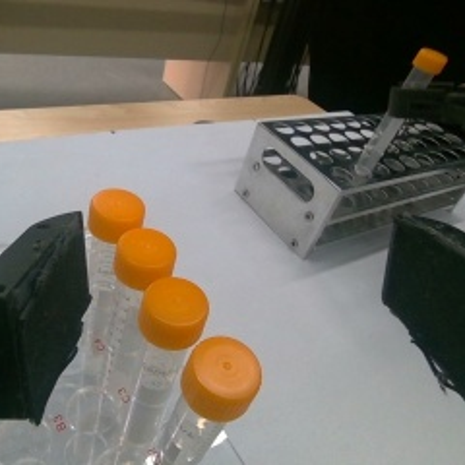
The orange cap at (x=219, y=382) is approximately 0.8 inches in width.
The camera is separated from the orange cap at (x=219, y=382) by 4.3 inches.
